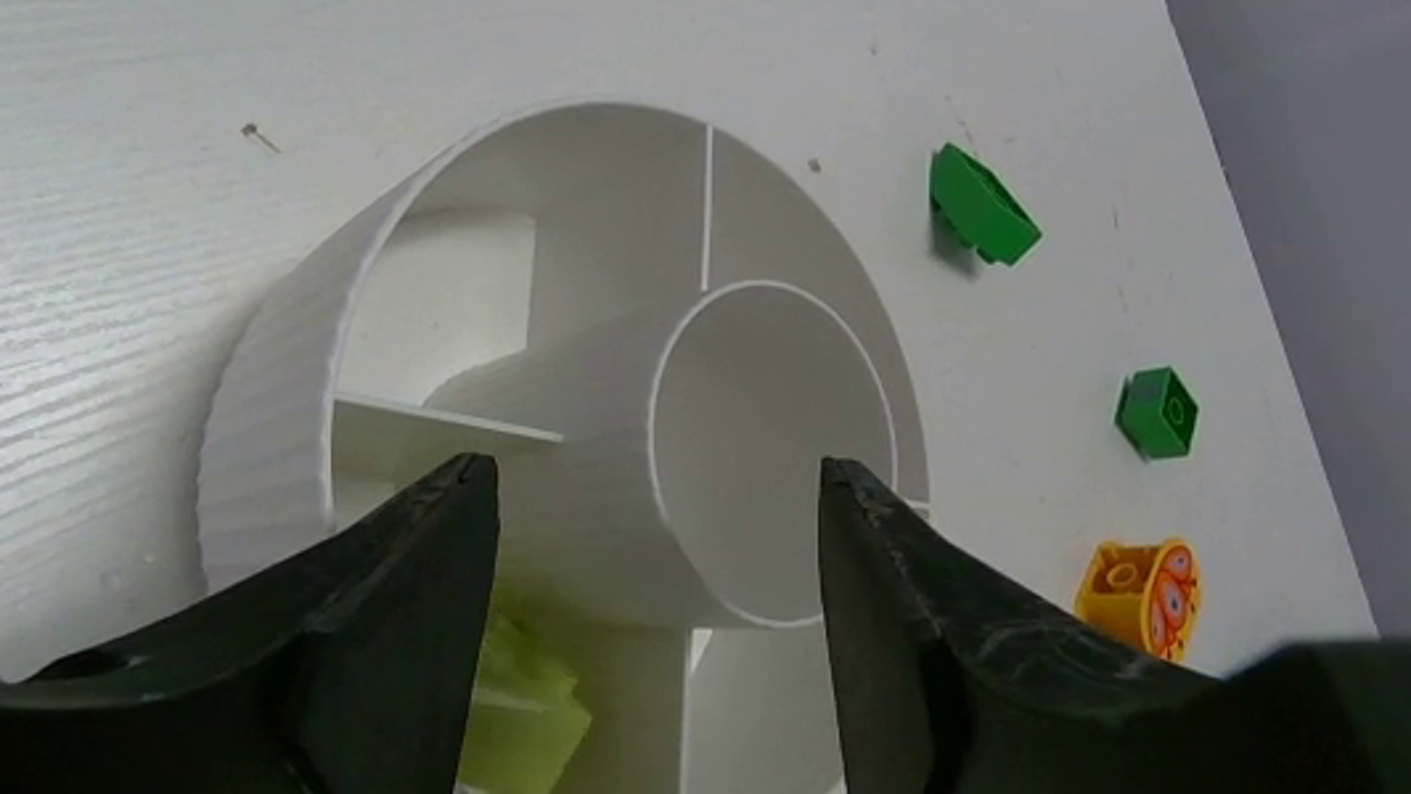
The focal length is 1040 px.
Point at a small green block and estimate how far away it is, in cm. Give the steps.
Pixel: (1155, 408)
Opposite edges: (1158, 369), (1158, 459)
Size in the image = 459 - 369 = 90 px
Real size ≈ 4.4 cm
Depth = focal length · real size / size in the image = 1040 · 4.4 / 90 = 50.8 cm
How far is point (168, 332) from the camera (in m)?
0.233
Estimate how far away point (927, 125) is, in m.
0.446
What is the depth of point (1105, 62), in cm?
57.2
